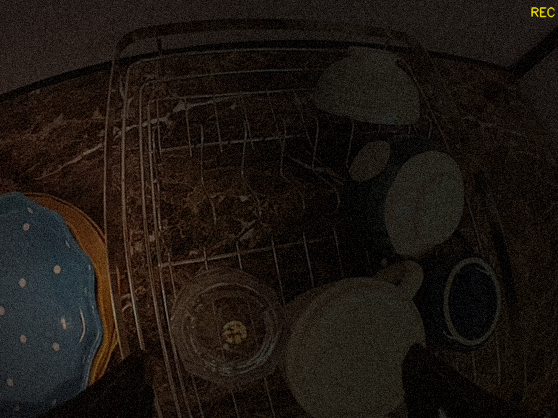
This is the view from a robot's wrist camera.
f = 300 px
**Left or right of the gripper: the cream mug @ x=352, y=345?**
right

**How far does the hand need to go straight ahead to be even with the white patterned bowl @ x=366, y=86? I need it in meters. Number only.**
0.192

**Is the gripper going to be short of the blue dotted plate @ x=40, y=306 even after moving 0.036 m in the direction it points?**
yes

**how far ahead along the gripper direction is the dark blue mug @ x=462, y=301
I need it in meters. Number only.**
0.082

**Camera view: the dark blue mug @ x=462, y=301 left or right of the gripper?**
right

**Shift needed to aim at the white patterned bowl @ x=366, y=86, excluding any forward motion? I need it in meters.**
0.077 to the right; 0.089 up

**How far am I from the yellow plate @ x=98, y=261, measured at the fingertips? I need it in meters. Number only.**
0.192

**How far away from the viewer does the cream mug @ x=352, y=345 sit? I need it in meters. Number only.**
0.165

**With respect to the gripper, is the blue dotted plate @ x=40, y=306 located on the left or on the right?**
left

